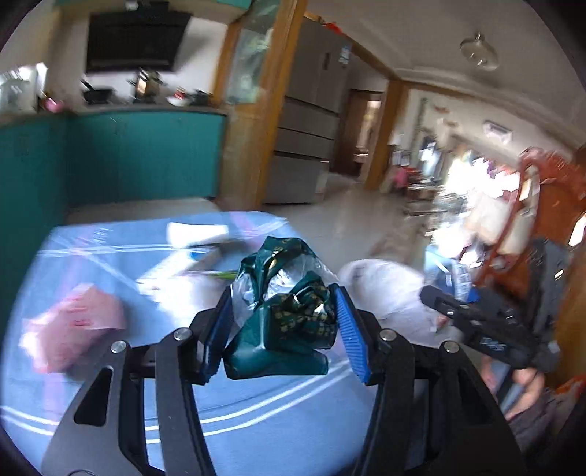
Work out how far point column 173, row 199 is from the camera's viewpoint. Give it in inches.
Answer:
65.4
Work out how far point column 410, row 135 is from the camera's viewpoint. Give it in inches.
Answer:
154.8
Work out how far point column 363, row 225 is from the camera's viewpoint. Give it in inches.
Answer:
84.9
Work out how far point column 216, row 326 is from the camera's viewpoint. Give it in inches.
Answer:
3.3
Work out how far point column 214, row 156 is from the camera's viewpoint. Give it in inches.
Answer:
66.4
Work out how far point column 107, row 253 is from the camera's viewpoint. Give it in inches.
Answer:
11.6
